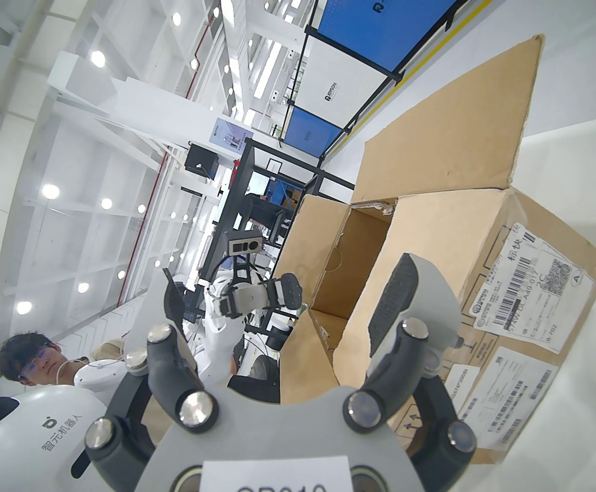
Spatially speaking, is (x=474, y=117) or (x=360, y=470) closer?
(x=360, y=470)

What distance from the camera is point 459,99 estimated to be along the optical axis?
8.05 inches

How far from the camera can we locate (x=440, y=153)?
0.702 ft

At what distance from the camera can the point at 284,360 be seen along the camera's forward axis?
1.440 ft

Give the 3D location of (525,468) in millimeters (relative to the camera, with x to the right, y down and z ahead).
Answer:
(219, 214, 188)

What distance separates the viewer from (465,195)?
0.18m

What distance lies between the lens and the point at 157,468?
0.148 feet

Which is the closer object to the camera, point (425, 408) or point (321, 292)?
point (425, 408)

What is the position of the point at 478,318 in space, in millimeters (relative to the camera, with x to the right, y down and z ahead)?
(144, 58, 176)

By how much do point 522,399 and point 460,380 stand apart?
3.73 inches

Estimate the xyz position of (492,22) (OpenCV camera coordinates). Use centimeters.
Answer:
(131.5, -153.1, 131.9)

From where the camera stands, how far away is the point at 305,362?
35.6 cm

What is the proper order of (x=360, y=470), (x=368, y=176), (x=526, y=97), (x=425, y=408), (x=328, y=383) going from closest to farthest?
(x=360, y=470) < (x=425, y=408) < (x=526, y=97) < (x=328, y=383) < (x=368, y=176)

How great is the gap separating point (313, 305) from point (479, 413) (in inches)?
12.40

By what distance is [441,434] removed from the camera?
62 millimetres

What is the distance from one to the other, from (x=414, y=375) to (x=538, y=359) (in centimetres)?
25.1

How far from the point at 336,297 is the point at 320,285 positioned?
0.05 metres

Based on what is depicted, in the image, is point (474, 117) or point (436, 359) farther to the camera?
point (474, 117)

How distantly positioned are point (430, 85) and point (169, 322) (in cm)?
254.4

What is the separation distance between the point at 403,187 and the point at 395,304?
220mm

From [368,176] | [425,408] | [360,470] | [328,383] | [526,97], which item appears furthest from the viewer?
[368,176]

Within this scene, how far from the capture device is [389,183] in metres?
0.30

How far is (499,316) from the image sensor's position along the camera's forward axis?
0.588ft
